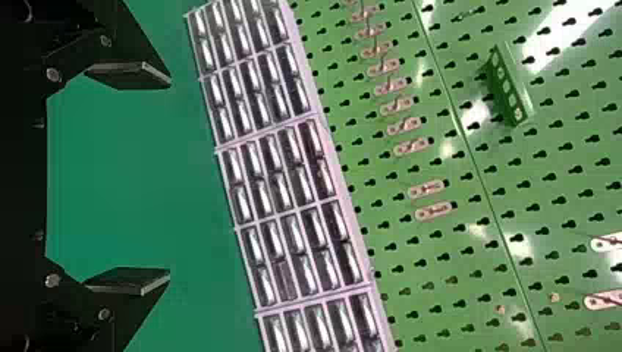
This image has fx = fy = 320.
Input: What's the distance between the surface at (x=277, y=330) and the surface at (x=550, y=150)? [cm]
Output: 65.2
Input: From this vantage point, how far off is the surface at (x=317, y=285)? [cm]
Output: 57.7
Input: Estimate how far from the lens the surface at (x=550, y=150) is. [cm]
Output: 64.5
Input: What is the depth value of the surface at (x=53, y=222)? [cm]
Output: 31.8
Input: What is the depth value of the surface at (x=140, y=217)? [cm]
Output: 42.5
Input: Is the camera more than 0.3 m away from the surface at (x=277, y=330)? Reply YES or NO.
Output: YES
